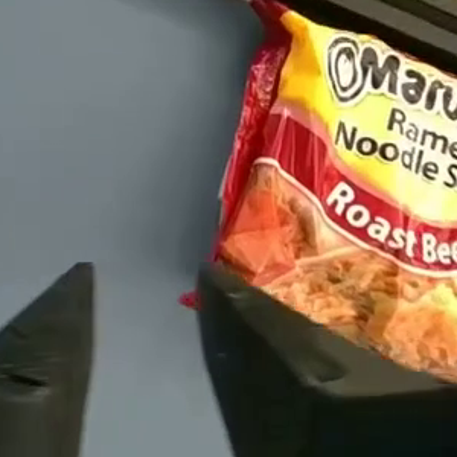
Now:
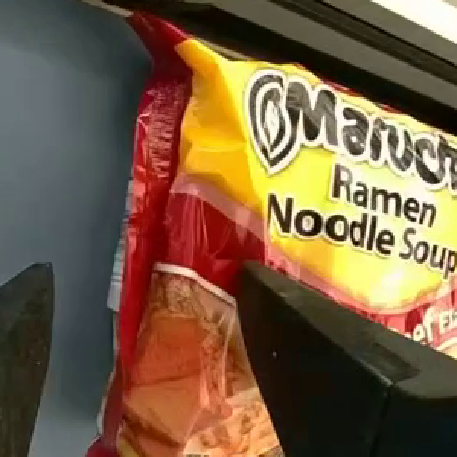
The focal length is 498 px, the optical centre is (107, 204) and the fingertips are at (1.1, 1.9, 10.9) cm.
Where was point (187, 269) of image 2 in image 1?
[275, 161]
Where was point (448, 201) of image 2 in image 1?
out of view
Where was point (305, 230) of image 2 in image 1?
[364, 151]
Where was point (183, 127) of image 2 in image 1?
[282, 70]
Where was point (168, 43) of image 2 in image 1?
[276, 15]
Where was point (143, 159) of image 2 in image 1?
[252, 93]
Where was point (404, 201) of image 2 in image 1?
[450, 143]
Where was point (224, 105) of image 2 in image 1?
[310, 56]
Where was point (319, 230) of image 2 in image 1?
[374, 152]
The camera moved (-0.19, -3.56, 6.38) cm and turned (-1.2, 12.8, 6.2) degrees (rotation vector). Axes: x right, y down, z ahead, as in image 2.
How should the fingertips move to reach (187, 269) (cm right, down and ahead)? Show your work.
In image 1: (275, 161)
Lens distortion: small
Corrected for the turn = (275, 161) rotated by (1.2, -12.8, -6.2) degrees = (153, 141)
Shift in y = 141 − 269 = -128 px
Pixels from centre = 141 − 204 = -63 px
Depth = (focal length × move down − pixels from centre × move ahead) ÷ shift = (498 × (-3.56) − (-63) × 6.38) ÷ (-128) = (-1772.88 − (-401.94)) ÷ (-128) = -1370.94 ÷ (-128) = 10.7 cm
Right of the camera = (x − centre x) × depth ÷ focal length = (187 − 107) × 10.7 ÷ 498 = 1.7 cm
Down from the camera = (y − centre y) × depth ÷ focal length = (269 − 204) × 10.7 ÷ 498 = 1.4 cm
From the fingertips = (right, down, depth) − fingertips = (1.7, 1.4, 10.7) − (1.1, 1.9, 10.9) = (0.6, -0.5, -0.2) cm
Between the fingers? yes
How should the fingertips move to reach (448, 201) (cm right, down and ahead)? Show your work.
In image 1: out of view, so can't triangulate
Depth by eye ≈ 14.1 cm
Right of the camera = (x − centre x) × depth ÷ focal length = (448 − 107) × 14.1 ÷ 498 = 9.7 cm
Down from the camera = (y − centre y) × depth ÷ focal length = (201 − 204) × 14.1 ÷ 498 = -0.1 cm
From the fingertips = (right, down, depth) − fingertips = (9.7, -0.1, 14.1) − (1.1, 1.9, 10.9) = (8.6, -2.0, 3.2) cm
Between the fingers? no
